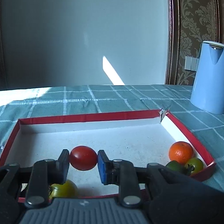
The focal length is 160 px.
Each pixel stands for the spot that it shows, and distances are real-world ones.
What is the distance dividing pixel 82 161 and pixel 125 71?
3.312ft

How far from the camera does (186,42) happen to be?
0.908m

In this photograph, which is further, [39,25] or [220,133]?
[39,25]

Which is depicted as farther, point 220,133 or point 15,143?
point 220,133

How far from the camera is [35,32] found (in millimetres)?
964

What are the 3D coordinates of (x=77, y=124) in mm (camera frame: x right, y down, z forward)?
(-66, 25, 316)

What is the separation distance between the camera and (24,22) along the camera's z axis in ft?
3.039

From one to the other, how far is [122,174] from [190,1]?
1.153 metres

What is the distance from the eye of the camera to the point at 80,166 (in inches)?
5.21

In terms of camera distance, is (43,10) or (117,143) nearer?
(117,143)

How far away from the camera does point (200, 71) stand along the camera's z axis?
483 millimetres

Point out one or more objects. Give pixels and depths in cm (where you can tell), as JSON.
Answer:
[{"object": "red tomato", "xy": [83, 158], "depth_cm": 13.2}, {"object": "dark green fruit", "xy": [175, 166]}, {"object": "yellow-green tomato", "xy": [195, 165], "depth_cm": 20.8}, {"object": "blue kettle", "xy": [210, 77], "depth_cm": 45.2}, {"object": "shallow red-walled box", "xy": [84, 118], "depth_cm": 32.0}]

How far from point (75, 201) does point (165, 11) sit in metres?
1.149

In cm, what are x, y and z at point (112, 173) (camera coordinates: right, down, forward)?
(0.1, 3.9, 10.0)

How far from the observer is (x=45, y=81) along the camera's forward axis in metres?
1.107

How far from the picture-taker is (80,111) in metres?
0.408

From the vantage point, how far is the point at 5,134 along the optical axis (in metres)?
0.281

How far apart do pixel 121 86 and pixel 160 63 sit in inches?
21.70
